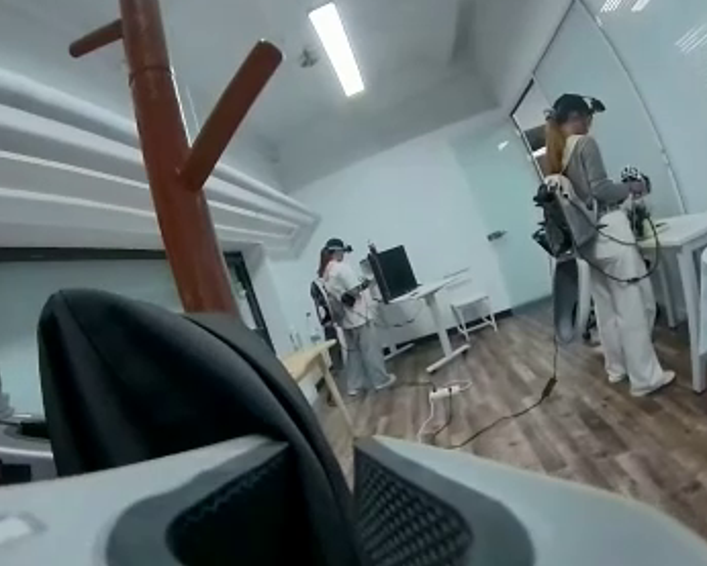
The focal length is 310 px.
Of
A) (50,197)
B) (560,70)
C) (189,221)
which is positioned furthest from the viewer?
(560,70)

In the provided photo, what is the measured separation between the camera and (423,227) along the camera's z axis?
3925 mm

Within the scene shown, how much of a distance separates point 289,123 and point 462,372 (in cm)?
369.2

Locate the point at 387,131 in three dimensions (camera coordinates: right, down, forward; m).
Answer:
(0.481, -2.037, 3.963)

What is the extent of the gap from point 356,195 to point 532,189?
7.421 ft

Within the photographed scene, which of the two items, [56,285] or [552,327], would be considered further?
[552,327]

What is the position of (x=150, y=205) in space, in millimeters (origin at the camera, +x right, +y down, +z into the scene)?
(-1325, -523, 1747)

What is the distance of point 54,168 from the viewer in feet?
3.530

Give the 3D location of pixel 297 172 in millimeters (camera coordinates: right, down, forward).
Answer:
(-789, -1598, 4266)

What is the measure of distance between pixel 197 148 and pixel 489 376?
2.724 meters

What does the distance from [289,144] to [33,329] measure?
396.2 cm

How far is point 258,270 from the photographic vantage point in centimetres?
330.3

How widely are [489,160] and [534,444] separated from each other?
3.391m

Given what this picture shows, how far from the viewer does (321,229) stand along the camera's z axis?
4231 millimetres

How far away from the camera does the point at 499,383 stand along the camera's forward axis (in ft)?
7.430

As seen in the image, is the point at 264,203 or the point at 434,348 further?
the point at 434,348

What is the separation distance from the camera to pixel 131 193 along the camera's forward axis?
1568mm

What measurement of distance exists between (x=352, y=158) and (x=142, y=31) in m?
4.211

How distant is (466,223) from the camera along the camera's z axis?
3.805 meters

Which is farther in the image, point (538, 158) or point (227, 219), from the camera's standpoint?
point (538, 158)

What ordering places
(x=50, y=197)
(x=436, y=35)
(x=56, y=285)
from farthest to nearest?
(x=436, y=35), (x=56, y=285), (x=50, y=197)

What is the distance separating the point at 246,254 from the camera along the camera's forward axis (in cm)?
332.0

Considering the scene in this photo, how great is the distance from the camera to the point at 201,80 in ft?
8.078
